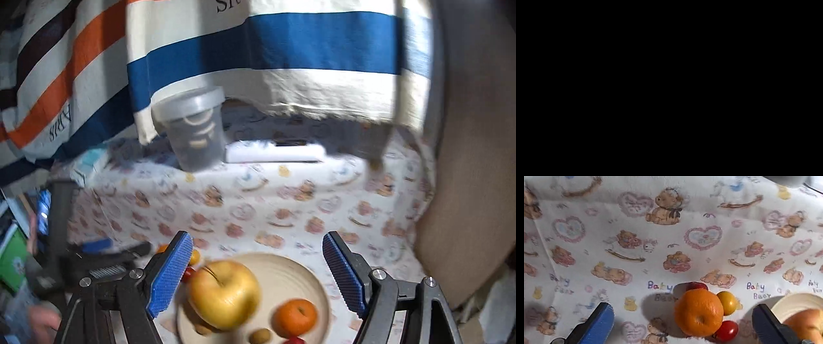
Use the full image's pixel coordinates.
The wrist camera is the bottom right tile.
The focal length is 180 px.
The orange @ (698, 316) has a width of 5 cm.
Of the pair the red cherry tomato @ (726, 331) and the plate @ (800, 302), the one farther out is the plate.
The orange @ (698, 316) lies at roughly 16 cm from the camera.
